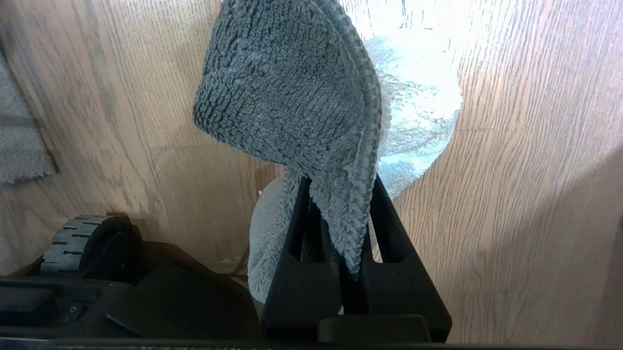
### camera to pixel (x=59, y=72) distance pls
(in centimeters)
42.6 centimeters

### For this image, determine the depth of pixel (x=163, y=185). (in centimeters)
49.2 centimeters

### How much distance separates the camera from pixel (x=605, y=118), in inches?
17.1 inches

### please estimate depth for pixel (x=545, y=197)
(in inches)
19.1 inches

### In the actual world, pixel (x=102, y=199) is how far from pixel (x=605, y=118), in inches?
30.1 inches

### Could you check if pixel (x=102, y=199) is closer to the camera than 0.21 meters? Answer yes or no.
no

